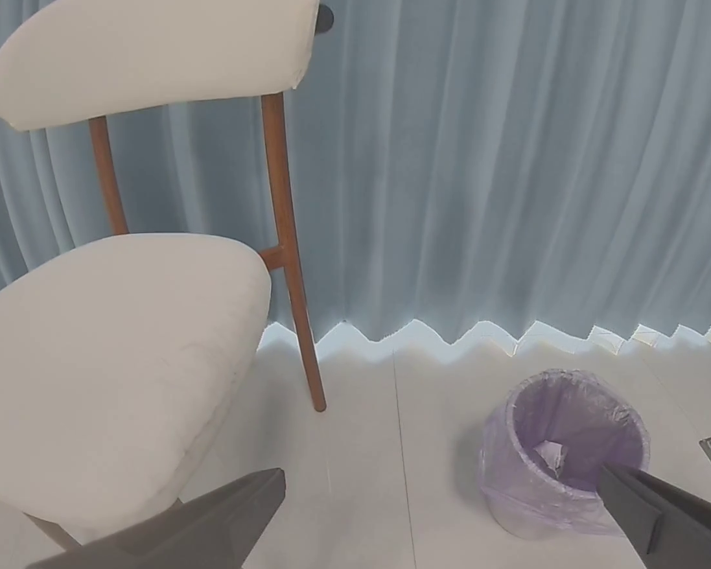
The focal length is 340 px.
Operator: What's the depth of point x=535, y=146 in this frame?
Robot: Roughly 66.0 centimeters.
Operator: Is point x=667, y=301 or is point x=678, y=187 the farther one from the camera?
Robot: Farther: point x=667, y=301
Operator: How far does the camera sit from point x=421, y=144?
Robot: About 66.7 centimeters.
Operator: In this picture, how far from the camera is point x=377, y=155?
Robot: 62.6 centimeters or so.
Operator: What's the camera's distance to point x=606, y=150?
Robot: 62.3 centimeters from the camera.
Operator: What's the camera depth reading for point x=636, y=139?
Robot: It's roughly 56.6 centimeters from the lens.
